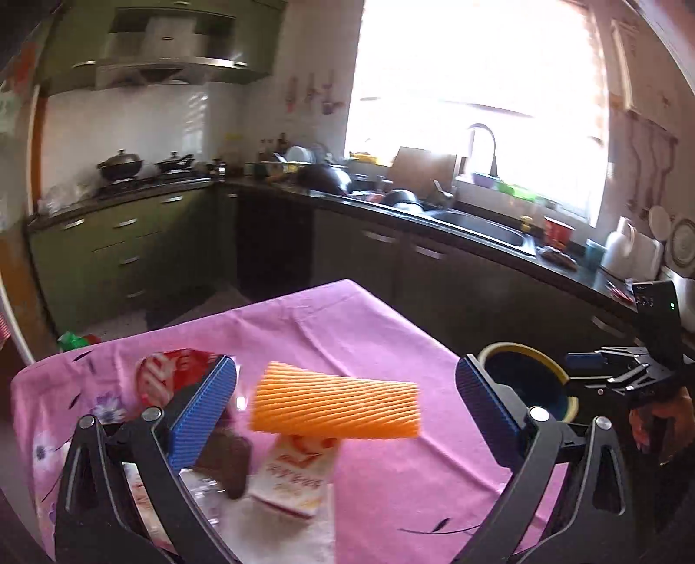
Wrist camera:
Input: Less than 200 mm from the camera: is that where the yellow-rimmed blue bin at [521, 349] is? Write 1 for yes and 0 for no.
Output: 0
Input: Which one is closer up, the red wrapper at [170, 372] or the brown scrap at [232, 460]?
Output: brown scrap
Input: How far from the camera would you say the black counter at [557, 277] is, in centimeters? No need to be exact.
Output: 56
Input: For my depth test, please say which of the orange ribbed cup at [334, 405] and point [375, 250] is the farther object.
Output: point [375, 250]
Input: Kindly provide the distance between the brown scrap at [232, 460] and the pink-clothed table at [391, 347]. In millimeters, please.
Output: 261
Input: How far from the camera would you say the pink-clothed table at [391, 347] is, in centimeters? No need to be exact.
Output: 37
